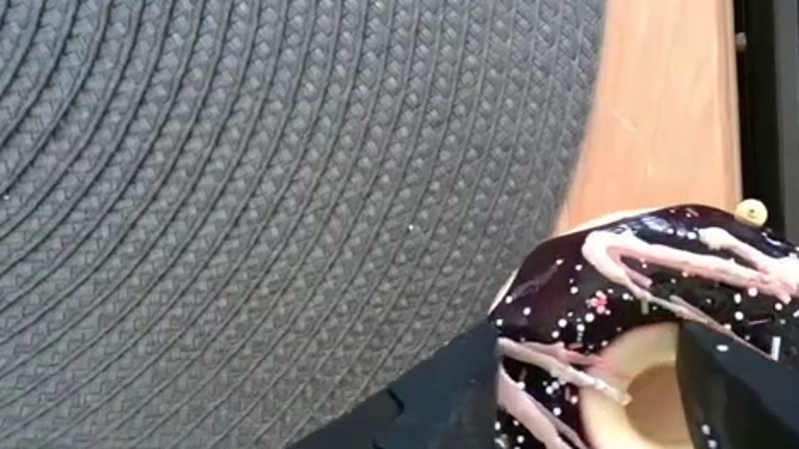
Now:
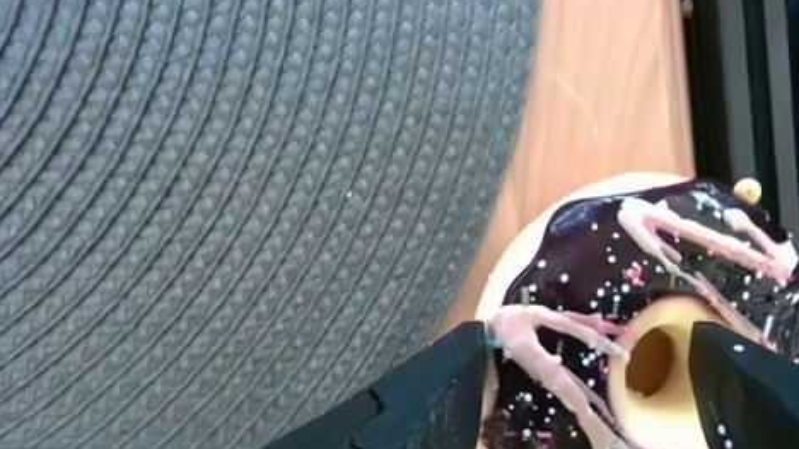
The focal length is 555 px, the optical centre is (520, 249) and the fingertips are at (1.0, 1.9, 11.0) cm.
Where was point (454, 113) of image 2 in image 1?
[516, 147]
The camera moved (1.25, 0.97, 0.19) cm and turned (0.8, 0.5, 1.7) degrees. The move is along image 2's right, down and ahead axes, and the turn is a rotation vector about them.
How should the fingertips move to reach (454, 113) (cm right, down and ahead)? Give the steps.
Match in image 1: (516, 147)
Lens distortion: small
With the camera's turn undone = (516, 147) rotated by (-0.8, -0.5, -1.7) degrees = (508, 155)
Disparity in x = 508 − 454 = 54 px
Pixels from centre = 508 − 520 = -12 px
Depth = (focal length × move right − pixels from centre × move ahead) ÷ disparity = (555 × 1.25 − (-12) × 0.19) ÷ 54 = (693.75 − (-2.28)) ÷ 54 = 696.03 ÷ 54 = 12.9 cm
Right of the camera = (x − centre x) × depth ÷ focal length = (454 − 520) × 12.9 ÷ 555 = -1.5 cm
Down from the camera = (y − centre y) × depth ÷ focal length = (113 − 249) × 12.9 ÷ 555 = -3.2 cm
From the fingertips = (right, down, depth) − fingertips = (-1.5, -3.2, 12.9) − (1.0, 1.9, 11.0) = (-2.5, -5.1, 1.9) cm
Between the fingers? no
